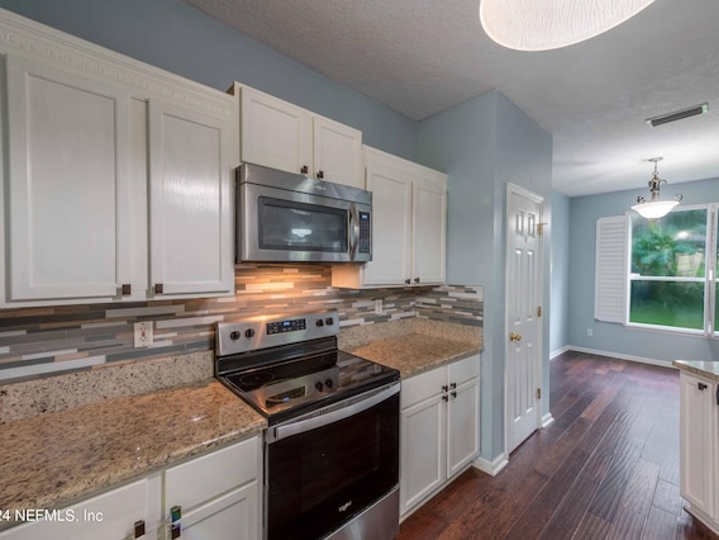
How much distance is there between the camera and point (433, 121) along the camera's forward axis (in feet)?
8.79

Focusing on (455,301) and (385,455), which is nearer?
(385,455)

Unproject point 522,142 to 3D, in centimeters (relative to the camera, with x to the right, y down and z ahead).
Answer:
(135, -105, 256)

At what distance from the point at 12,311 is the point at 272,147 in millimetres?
1216

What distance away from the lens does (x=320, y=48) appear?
1914 millimetres

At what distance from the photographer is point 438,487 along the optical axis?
202 cm

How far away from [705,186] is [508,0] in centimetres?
567

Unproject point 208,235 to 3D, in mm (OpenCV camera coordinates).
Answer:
(-657, -152, 1397)

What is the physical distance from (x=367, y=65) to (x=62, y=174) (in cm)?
175

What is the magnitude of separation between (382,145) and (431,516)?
8.55 ft

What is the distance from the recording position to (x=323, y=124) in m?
1.76

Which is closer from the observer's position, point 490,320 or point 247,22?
point 247,22

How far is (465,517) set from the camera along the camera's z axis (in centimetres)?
188

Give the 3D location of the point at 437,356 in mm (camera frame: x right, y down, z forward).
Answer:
(511, 565, 2032)

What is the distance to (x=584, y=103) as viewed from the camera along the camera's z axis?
7.89 ft

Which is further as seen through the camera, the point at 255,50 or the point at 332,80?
the point at 332,80

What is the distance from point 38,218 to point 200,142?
0.61 m

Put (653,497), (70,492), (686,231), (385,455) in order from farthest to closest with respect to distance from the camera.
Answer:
(686,231)
(653,497)
(385,455)
(70,492)

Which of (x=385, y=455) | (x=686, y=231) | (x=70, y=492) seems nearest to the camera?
(x=70, y=492)

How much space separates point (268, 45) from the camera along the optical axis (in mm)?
1907

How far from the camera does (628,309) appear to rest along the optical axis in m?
4.91

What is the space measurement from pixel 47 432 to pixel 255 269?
3.34 feet

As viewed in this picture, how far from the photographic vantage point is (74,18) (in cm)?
137
